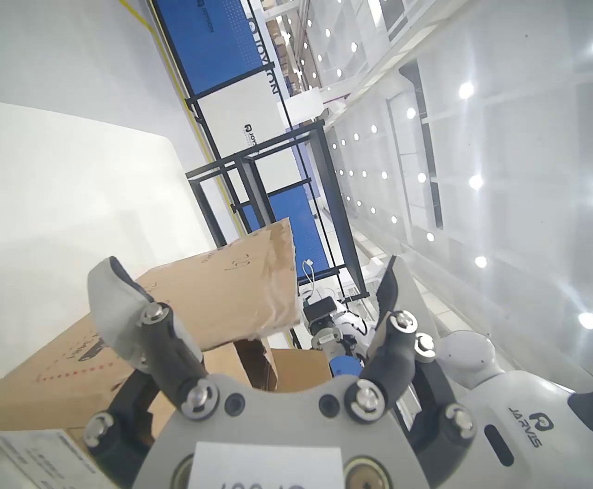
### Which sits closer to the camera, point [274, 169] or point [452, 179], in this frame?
point [274, 169]

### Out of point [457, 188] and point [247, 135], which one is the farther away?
point [457, 188]

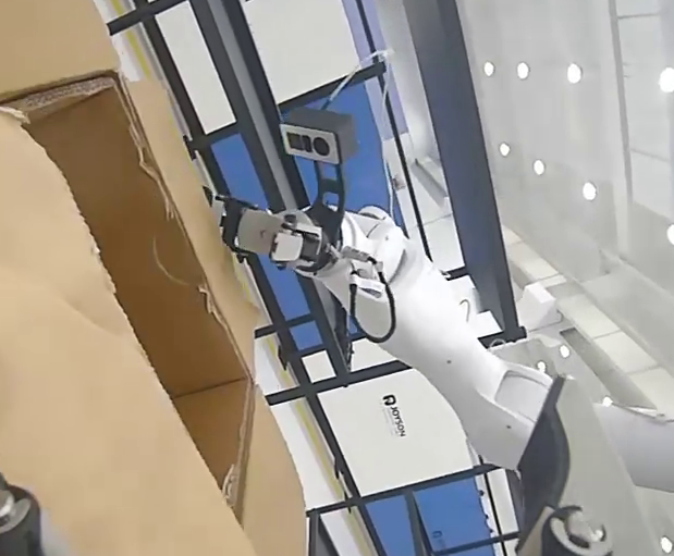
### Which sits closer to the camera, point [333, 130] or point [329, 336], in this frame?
point [333, 130]

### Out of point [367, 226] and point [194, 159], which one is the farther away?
point [194, 159]

